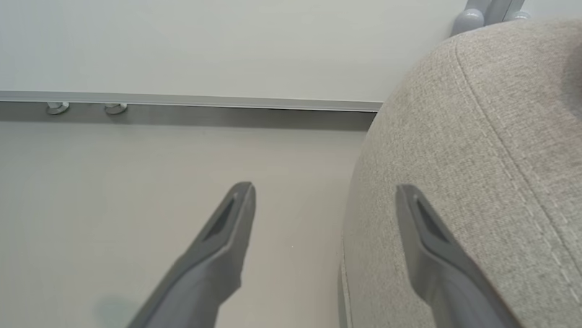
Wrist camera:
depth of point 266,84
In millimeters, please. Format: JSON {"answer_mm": 559}
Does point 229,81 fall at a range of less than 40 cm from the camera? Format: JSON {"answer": false}
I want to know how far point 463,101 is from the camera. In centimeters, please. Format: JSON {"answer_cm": 18.0}
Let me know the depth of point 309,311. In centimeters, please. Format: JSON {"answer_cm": 41.7}
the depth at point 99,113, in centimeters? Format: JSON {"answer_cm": 67.3}
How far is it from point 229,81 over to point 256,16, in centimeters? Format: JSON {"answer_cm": 11.5}
